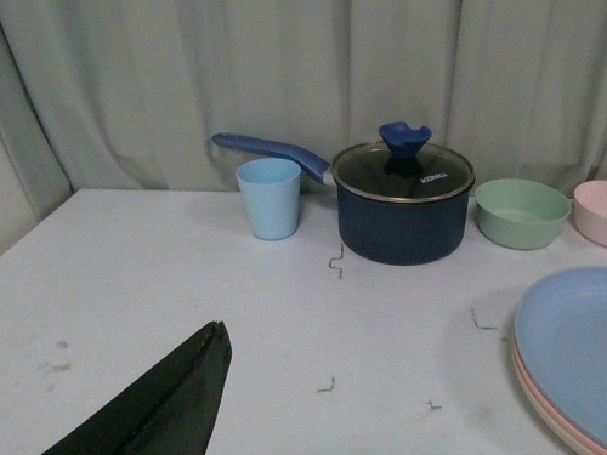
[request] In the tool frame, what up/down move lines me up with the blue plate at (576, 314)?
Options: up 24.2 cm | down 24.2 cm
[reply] down 24.2 cm
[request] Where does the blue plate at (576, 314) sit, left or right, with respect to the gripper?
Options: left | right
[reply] right
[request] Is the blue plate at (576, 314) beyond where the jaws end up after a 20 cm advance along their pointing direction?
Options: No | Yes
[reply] Yes
